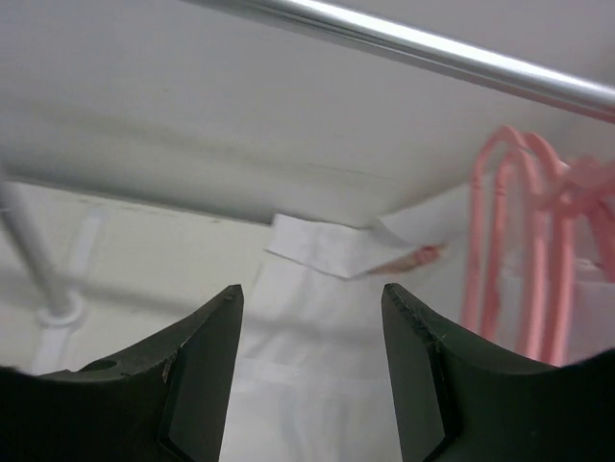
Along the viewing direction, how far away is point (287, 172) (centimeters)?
67.5
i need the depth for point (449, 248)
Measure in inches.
23.6
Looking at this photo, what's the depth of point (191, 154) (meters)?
0.652
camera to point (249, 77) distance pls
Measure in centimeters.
54.1
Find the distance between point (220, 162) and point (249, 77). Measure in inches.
6.8
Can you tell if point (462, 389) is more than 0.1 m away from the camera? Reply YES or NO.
NO
